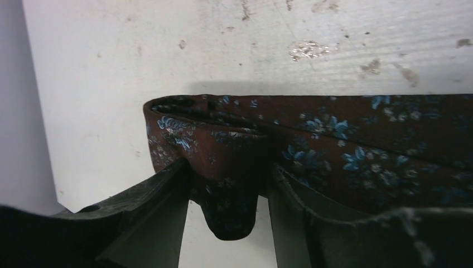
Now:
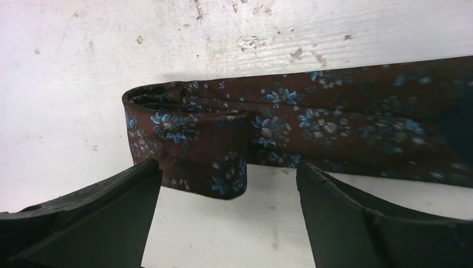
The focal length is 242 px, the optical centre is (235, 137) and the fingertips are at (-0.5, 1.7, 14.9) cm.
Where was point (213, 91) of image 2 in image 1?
[245, 109]
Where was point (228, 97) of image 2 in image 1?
[260, 119]
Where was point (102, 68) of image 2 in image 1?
[148, 74]
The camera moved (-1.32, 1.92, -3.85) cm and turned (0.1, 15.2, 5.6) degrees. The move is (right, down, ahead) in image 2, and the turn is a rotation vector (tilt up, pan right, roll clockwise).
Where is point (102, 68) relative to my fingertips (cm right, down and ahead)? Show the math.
Same point in image 1: (148, 74)
Lens distortion: small
With the camera's turn undone = (148, 74) rotated by (-0.1, -15.2, -5.6) degrees = (59, 78)
Disparity in x = 59 - 102 = -43 px
Pixels from centre = 59 - 235 = -176 px
Depth = (focal length × move right - pixels from centre × move ahead) / disparity = (242 × (-1.32) - (-176) × (-3.85)) / (-43) = (-319.44 - 677.6) / (-43) = -997.04 / (-43) = 23.2 cm
Right of the camera = (x - centre x) × depth / focal length = (102 - 235) × 23.2 / 242 = -12.8 cm
Down from the camera = (y - centre y) × depth / focal length = (68 - 137) × 23.2 / 242 = -6.6 cm
Offset = (right, down, depth) - fingertips = (-12.8, -6.6, 23.2) - (-0.5, 1.7, 14.9) = (-12.3, -8.3, 8.3) cm
Between the fingers? no
